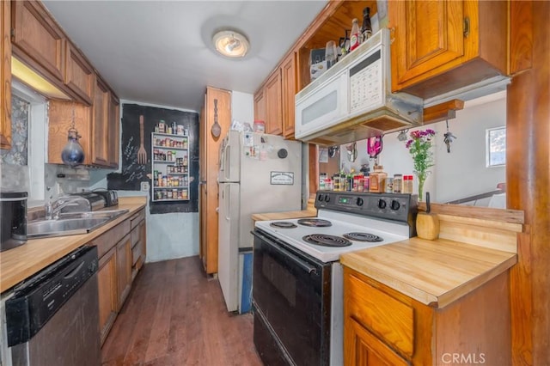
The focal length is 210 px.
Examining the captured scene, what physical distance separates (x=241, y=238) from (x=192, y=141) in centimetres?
217

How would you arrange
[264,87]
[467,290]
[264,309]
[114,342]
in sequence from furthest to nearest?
[264,87] → [114,342] → [264,309] → [467,290]

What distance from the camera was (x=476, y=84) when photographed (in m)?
0.94

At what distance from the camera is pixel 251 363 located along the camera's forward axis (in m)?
1.38

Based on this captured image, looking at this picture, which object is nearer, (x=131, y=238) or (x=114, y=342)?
(x=114, y=342)

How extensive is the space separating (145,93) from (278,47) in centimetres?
195

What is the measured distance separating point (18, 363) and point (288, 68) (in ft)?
7.47

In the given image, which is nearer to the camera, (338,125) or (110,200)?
(338,125)

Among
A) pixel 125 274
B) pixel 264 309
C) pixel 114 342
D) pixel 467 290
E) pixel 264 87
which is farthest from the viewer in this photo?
pixel 264 87

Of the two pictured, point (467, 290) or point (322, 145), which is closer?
point (467, 290)

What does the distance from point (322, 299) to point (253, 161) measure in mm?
1348

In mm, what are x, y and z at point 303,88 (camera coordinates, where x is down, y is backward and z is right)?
(-747, -1678, 229)

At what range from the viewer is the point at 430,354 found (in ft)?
1.83

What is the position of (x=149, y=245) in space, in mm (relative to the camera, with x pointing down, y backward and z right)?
(932, -3160, -1884)

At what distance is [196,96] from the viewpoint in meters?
2.88

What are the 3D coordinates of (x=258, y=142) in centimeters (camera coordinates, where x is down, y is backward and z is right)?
(-38, -195, -15)

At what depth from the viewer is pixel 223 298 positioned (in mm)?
2121

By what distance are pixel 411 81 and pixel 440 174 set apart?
576 mm

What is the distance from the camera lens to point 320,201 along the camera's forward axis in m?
1.71

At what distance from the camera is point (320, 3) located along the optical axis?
1392 mm

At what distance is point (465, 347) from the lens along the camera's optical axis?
0.65 metres

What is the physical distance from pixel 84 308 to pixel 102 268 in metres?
0.49

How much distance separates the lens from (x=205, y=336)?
1639mm
